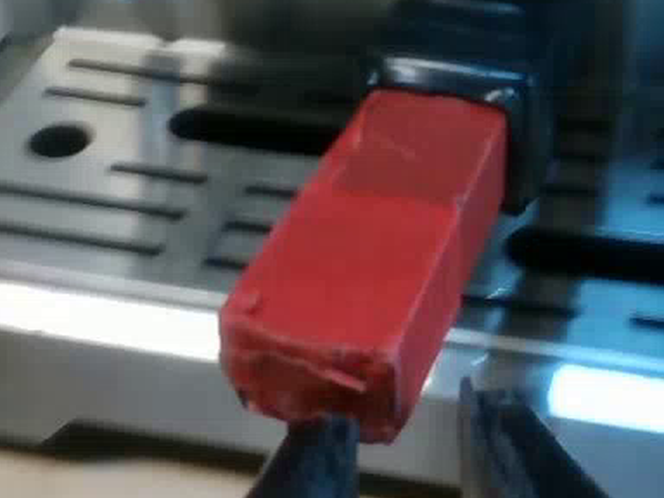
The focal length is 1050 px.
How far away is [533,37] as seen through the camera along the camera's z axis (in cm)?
17.1

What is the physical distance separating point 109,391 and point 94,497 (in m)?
0.042

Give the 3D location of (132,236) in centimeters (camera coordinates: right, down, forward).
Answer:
(-5.4, -0.3, 29.0)

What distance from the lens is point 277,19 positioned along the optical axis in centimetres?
36.4

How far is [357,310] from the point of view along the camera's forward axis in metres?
0.132

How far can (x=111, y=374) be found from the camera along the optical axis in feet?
0.883

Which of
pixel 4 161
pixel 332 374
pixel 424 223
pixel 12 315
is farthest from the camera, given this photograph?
pixel 4 161

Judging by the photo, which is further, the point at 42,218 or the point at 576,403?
the point at 42,218

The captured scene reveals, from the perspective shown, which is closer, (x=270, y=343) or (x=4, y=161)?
(x=270, y=343)

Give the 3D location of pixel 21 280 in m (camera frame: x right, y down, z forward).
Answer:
(-0.080, 0.008, 0.279)

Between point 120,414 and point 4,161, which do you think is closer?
point 120,414

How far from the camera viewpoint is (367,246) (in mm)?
145

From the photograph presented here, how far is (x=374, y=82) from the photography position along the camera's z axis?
0.178 meters

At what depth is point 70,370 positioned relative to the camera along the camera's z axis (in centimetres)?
27.2

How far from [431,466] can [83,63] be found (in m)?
0.197

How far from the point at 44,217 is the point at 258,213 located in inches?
2.33

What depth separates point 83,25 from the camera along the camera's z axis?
0.385 metres

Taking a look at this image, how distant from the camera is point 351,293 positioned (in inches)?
5.32

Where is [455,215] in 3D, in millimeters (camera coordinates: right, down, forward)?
(18, -5, 150)

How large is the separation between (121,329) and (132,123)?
0.091 meters

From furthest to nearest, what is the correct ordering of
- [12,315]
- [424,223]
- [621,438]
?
[12,315], [621,438], [424,223]

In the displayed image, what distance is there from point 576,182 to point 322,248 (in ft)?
0.558

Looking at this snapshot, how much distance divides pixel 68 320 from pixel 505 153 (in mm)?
140
